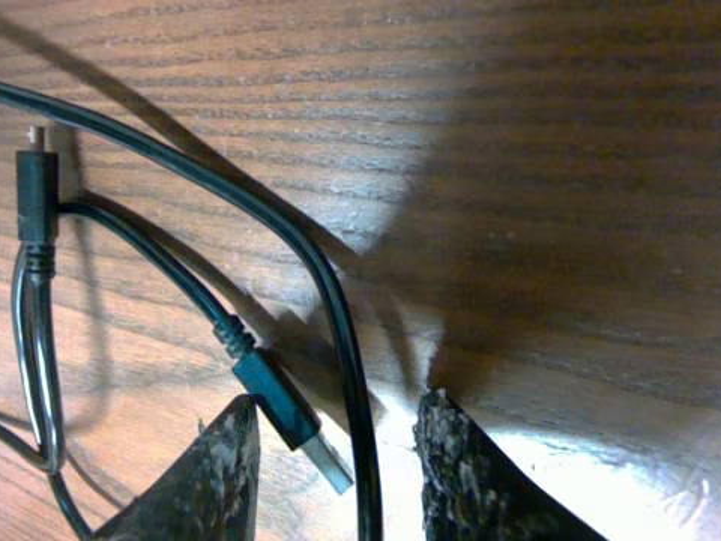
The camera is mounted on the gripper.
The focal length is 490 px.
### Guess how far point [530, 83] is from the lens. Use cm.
7.2 centimetres.

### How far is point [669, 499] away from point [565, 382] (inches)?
1.0 inches.

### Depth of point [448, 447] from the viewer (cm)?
7.6 centimetres.

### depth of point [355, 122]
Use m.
0.084 metres.

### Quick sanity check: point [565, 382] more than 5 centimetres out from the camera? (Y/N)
Y.

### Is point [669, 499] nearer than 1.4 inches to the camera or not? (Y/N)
N.

